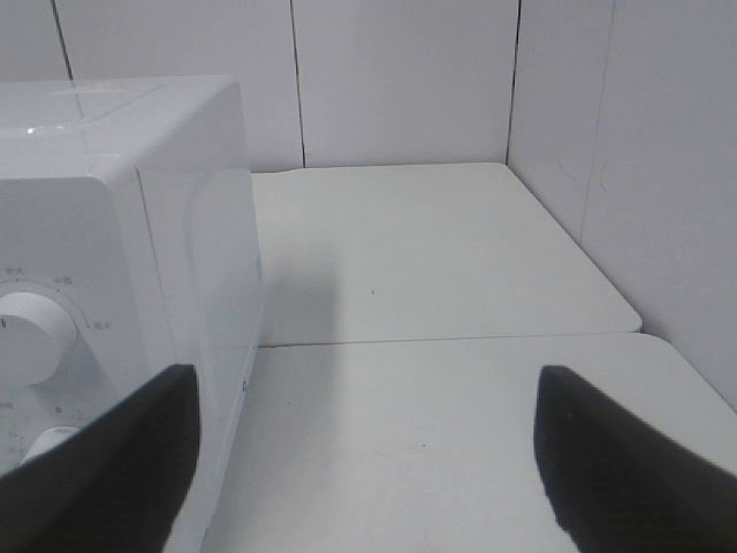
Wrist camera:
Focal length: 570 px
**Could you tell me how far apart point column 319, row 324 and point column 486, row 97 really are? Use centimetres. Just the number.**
61.1

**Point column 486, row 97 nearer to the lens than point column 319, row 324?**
no

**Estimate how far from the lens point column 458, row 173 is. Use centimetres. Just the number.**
108.5

